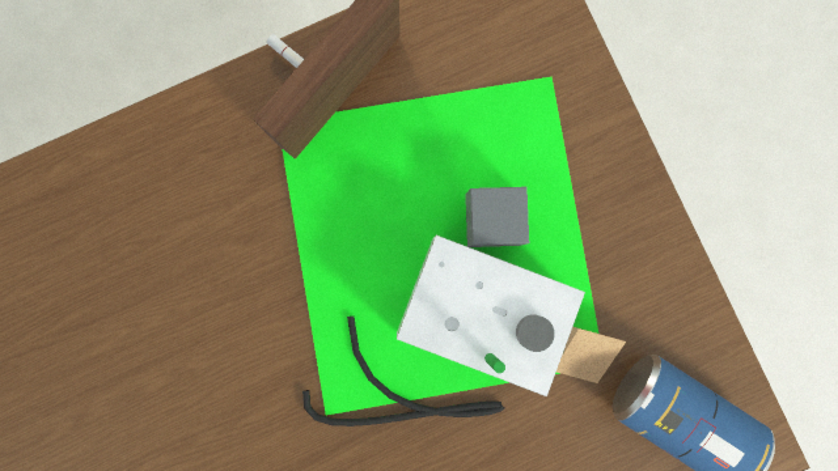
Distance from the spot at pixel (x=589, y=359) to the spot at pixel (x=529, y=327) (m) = 0.094 meters
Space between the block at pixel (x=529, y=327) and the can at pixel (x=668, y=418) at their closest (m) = 0.069 meters
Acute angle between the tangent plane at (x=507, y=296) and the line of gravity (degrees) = 90°
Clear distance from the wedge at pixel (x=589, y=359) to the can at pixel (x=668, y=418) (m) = 0.018 meters
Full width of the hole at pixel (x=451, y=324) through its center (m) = 0.012 meters
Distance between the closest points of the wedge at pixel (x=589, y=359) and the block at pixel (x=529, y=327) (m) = 0.010 meters
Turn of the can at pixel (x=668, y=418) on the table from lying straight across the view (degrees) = 33°
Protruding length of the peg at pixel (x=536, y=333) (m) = 0.015 meters
